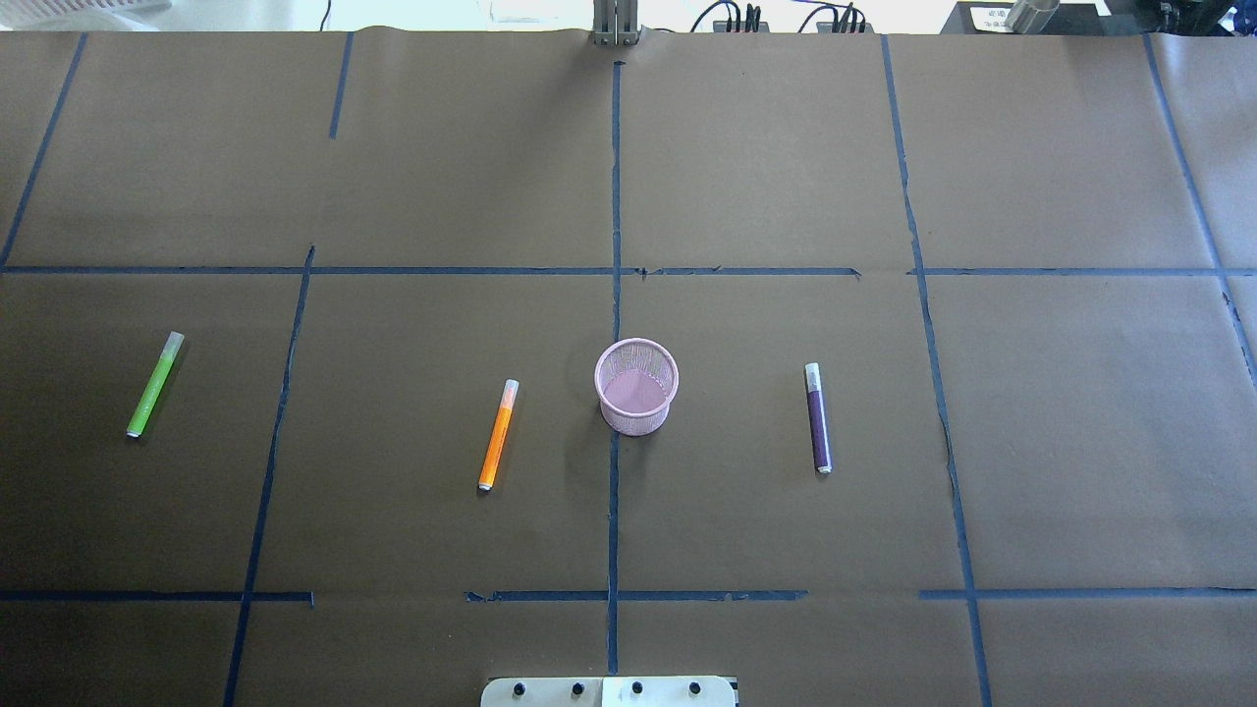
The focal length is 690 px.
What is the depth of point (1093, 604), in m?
0.76
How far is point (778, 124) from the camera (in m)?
0.98
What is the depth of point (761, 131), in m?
0.98
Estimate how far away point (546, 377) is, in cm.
84.8
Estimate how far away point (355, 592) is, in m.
0.76
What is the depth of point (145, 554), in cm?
76.4
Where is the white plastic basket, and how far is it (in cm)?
(39, 9), 112.9 cm
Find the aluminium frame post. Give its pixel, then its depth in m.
(616, 22), 0.988 m
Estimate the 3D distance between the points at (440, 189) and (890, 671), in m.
0.81
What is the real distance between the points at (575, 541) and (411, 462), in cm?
21.6
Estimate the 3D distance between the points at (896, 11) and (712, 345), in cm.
77.1
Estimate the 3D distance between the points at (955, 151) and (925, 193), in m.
0.09
